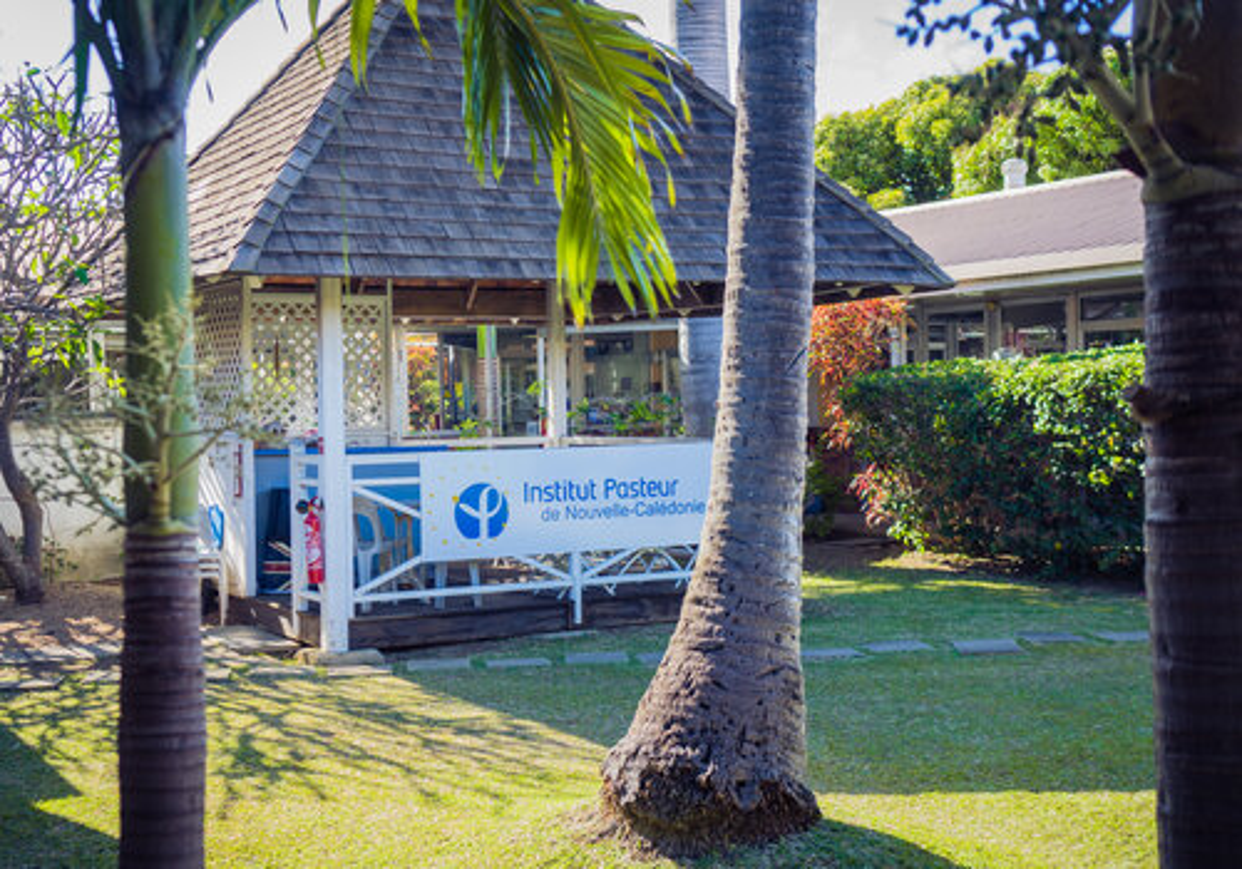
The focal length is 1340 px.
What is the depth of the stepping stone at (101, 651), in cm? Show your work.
Opposite edges: (86, 650), (121, 647)
True span ≈ 27.3 cm
Span in the image = √((121 - 86)² + (650 - 647)²) = 35 px
Distance from the camera = focal length · true span / span in the image = 1340 · 27.3 / 35 = 1045.2 cm
